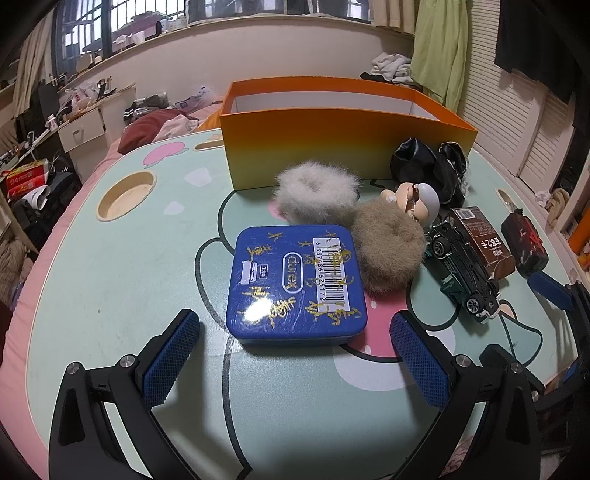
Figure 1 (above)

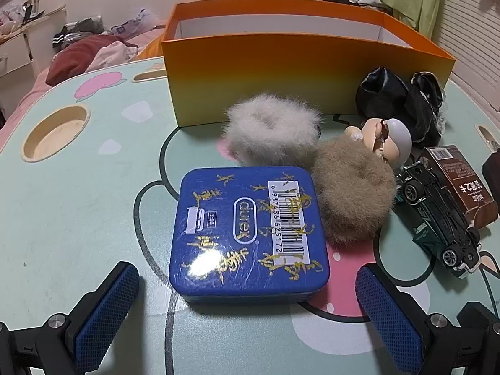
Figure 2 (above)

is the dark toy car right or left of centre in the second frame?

right

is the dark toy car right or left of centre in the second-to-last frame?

right

